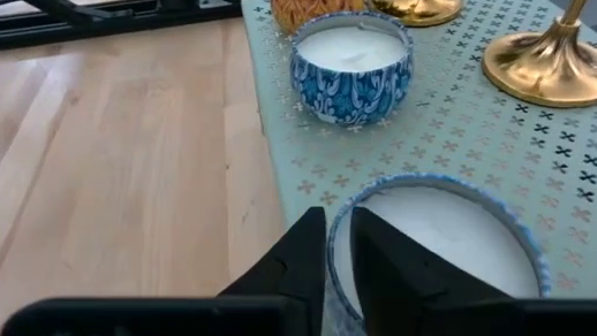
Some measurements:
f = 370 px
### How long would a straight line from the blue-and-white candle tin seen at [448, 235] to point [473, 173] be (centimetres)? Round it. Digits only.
6

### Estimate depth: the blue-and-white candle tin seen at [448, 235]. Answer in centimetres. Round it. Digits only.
12

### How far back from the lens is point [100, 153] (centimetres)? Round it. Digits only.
39

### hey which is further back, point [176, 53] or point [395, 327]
point [176, 53]

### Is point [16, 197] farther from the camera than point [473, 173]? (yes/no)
yes

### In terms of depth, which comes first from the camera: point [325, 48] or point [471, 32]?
point [325, 48]

